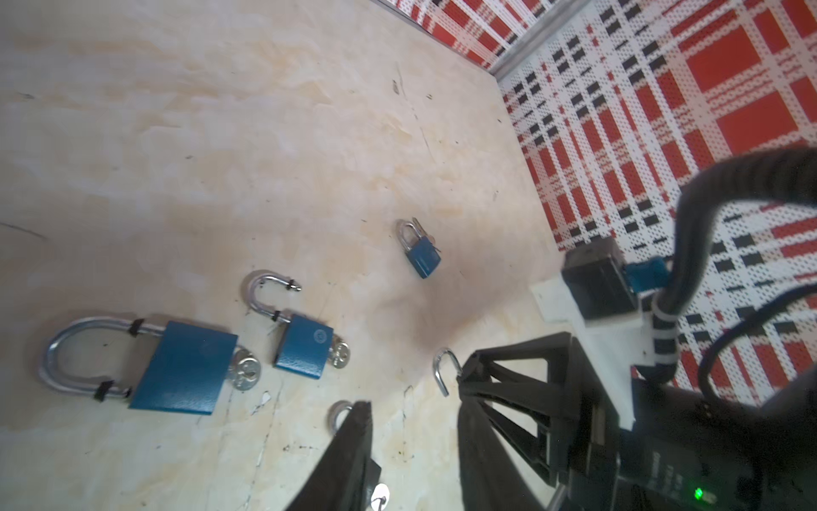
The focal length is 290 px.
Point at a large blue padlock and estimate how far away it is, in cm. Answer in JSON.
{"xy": [197, 357], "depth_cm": 16.9}
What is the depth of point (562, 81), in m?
0.655
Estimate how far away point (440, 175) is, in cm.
42.1
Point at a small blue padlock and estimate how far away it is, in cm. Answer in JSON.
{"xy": [421, 251], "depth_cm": 32.7}
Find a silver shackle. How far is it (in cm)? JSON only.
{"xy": [117, 323], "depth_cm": 15.6}
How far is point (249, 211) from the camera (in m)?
0.230
